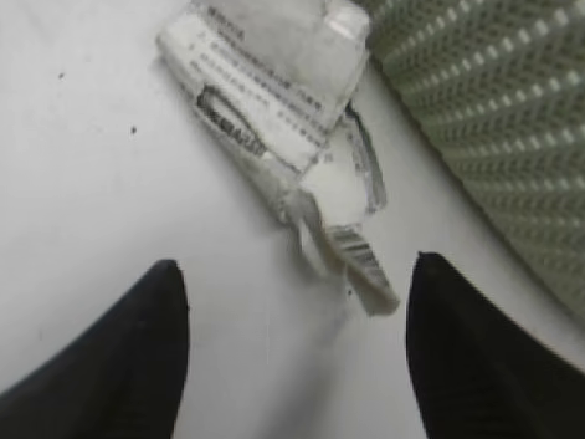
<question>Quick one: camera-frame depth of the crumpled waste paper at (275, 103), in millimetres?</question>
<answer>147 millimetres</answer>
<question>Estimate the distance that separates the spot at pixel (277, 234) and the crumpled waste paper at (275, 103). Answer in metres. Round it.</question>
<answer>0.04 metres</answer>
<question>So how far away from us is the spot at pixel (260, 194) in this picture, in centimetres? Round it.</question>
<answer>16 centimetres</answer>
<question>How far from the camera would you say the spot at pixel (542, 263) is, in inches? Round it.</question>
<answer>7 inches</answer>
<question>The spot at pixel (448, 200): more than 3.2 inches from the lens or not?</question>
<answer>Yes</answer>
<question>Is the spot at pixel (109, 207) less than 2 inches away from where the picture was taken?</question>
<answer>No</answer>
